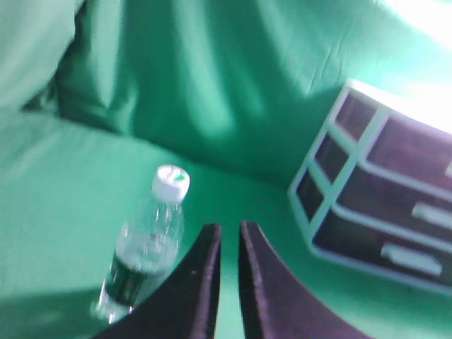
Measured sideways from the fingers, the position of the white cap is 5.1 centimetres to the left.
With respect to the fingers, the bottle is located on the left.
